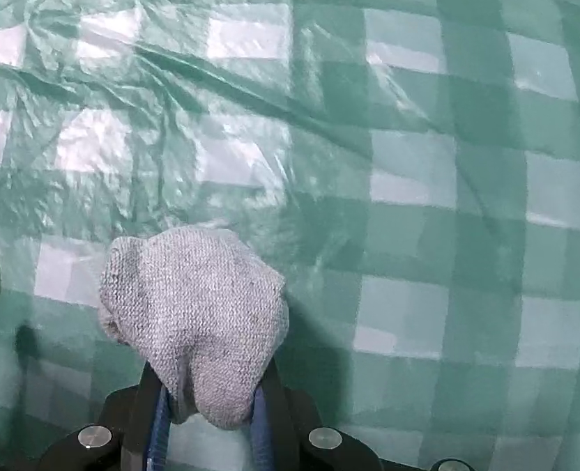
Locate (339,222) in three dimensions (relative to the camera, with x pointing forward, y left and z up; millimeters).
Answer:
(164, -19, 5)

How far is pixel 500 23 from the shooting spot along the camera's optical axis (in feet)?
0.556

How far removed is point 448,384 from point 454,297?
3.4cm

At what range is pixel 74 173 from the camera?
172 millimetres

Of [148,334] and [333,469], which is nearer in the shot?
[333,469]

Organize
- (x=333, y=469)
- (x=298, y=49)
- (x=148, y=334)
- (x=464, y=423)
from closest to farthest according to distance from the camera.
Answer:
(x=333, y=469)
(x=148, y=334)
(x=464, y=423)
(x=298, y=49)

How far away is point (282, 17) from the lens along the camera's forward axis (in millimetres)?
175

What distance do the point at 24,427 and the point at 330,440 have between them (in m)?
0.164

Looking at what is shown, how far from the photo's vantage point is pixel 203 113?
172 millimetres

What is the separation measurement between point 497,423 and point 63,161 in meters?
0.221

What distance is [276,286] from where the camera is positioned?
11.2 centimetres

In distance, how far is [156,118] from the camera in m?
0.173

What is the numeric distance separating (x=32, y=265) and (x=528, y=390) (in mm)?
224

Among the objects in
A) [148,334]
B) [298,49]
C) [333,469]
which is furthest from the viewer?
[298,49]

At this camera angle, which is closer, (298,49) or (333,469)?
(333,469)

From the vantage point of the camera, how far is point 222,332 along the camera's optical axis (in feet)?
0.339

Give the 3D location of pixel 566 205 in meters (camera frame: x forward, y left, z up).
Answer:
(0.160, -0.122, 0.014)

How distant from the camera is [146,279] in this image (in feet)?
0.345

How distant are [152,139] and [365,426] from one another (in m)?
0.146

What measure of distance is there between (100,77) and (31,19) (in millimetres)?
69

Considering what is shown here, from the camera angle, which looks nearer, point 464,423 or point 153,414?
point 153,414

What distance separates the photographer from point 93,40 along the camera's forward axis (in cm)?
17.9

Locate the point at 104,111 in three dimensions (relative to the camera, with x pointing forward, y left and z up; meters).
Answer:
(0.175, 0.081, 0.057)
